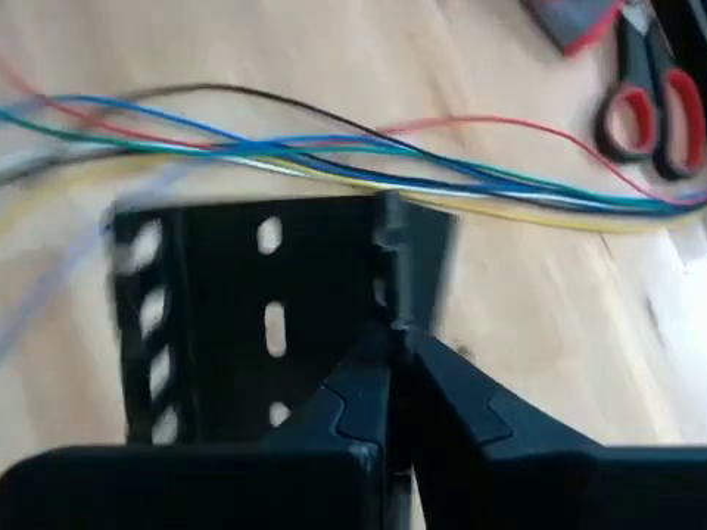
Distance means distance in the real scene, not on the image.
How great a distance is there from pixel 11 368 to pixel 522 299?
24.9 centimetres

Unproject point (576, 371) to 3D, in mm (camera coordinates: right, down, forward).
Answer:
(121, 58, 258)

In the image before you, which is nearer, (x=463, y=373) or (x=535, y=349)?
(x=463, y=373)

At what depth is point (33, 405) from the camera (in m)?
0.209

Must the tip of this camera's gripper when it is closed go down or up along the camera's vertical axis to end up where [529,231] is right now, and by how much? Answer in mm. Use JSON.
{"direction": "up", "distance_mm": 37}

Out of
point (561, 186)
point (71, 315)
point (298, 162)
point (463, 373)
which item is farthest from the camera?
point (561, 186)

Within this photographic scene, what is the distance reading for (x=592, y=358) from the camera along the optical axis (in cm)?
26.1

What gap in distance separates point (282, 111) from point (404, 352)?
19.2cm

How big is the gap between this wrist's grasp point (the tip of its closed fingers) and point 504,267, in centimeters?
16.7

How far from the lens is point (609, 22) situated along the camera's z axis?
26.7 centimetres

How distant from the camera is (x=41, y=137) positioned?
0.739ft

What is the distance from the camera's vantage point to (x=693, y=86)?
285mm

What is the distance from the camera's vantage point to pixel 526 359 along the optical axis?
25.4cm

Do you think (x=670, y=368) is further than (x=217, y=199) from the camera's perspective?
Yes

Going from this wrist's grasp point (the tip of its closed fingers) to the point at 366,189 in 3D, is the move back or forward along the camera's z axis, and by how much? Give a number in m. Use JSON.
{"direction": "forward", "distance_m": 0.142}

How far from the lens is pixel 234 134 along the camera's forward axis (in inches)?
9.54

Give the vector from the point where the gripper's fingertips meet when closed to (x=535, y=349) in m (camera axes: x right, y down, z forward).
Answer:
(0.087, 0.027, 0.146)

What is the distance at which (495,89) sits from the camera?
275mm

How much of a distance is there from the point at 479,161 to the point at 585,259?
3.21 inches

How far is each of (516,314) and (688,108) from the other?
6.66 inches

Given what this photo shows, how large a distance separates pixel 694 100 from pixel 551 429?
308 mm

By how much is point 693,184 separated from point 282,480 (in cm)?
33.4

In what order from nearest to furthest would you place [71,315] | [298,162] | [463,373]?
[463,373] < [71,315] < [298,162]

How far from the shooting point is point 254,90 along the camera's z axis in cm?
24.8

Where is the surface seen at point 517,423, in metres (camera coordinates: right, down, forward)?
(0.022, 0.021, 0.064)

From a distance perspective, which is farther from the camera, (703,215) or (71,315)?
(703,215)

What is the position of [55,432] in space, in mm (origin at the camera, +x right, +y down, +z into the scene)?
(-132, 74, 209)
